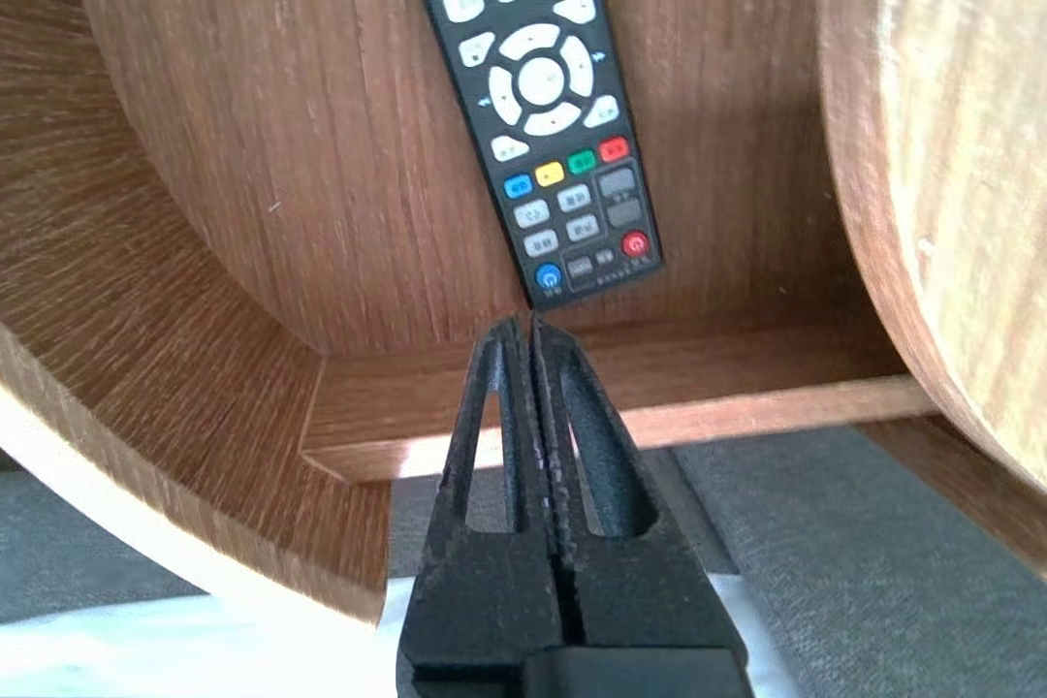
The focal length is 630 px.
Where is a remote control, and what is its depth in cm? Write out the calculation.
Location: (549, 144)
Endpoints: (479, 158), (626, 107)
Size in the image = sqrt((626 - 479)**2 + (158 - 107)**2) = 156 px
Actual size ~ 4.7 cm
Depth = focal length * actual size / size in the image = 630 * 4.7 / 156 = 19.0 cm
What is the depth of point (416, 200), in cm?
21.7
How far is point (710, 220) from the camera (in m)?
0.22
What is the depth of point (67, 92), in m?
0.17
